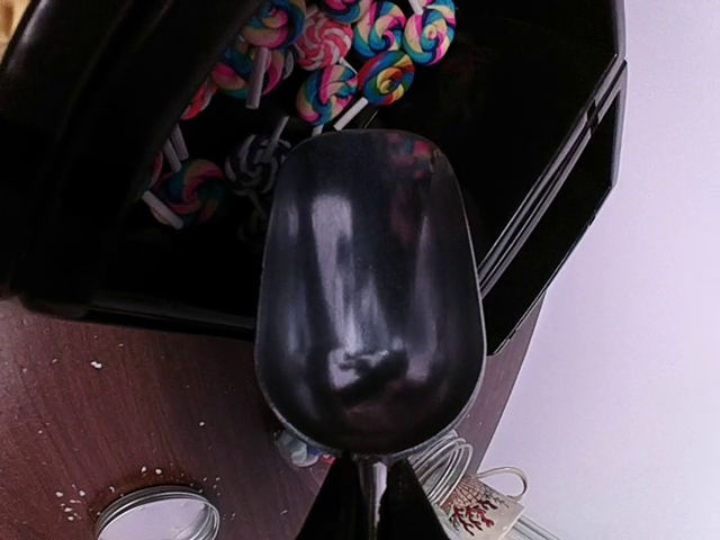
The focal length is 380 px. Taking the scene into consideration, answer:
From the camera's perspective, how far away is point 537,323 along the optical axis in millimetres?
572

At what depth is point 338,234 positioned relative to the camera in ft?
0.340

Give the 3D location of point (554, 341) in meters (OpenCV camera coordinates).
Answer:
(0.303, 0.119, 0.556)

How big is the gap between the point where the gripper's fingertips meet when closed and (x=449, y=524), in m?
0.467

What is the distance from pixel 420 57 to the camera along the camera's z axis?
5.24 inches

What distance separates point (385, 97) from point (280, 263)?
8.1 centimetres

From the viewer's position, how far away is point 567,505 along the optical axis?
0.574m

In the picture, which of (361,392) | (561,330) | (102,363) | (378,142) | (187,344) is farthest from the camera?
(561,330)

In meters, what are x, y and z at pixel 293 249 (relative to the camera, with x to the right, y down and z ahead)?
(-0.020, -0.005, 0.102)

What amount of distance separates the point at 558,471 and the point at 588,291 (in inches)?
14.10

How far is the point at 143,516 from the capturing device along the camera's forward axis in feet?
0.557

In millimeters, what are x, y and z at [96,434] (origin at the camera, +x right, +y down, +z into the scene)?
(-130, 81, 139)

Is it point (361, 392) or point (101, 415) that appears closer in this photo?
point (361, 392)

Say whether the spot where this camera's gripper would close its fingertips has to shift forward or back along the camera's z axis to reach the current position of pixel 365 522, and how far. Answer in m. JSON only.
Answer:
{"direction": "back", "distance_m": 0.028}

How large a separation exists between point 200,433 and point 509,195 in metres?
0.194

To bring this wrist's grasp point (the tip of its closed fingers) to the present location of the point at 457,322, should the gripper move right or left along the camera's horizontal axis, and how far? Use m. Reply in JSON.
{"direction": "right", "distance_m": 0.022}

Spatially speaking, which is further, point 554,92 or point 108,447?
point 108,447

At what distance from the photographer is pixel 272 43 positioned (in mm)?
87

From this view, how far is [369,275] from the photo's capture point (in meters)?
0.101

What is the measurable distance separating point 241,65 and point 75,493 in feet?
0.711

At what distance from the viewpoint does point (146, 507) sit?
0.556 feet

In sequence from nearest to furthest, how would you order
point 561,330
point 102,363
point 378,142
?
point 378,142 → point 102,363 → point 561,330

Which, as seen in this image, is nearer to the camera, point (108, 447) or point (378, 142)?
point (378, 142)

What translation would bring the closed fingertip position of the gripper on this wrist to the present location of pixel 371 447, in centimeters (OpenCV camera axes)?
(0.0, -1.4, -1.2)

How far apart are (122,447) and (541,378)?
0.613 metres

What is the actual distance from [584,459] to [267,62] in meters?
0.727

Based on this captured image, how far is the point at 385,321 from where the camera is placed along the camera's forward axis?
9.7cm
